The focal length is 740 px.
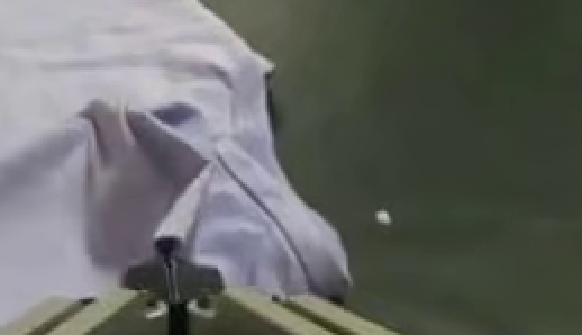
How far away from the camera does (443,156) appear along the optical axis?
340mm

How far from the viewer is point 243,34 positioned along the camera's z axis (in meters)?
0.434

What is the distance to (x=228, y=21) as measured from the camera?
0.448m

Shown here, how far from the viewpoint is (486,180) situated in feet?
1.073

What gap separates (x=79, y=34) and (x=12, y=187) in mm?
168

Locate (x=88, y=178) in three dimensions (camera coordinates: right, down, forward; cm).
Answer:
(-8.3, 0.5, 29.6)

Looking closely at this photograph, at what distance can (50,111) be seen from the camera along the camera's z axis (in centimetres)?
36.5

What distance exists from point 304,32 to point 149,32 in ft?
0.301

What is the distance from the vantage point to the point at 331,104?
373mm

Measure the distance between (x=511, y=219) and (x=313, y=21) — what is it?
186 millimetres

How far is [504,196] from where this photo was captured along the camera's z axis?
31.8cm

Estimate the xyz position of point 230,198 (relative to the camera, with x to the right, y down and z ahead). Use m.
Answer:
(-0.024, 0.012, 0.289)

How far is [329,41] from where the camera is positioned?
42.4 cm

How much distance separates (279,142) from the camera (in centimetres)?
34.8

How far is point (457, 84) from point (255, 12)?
5.27 inches

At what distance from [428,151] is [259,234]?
9.9cm

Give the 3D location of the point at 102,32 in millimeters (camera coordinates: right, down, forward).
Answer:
(-115, -82, 436)

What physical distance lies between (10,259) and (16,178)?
0.138 ft
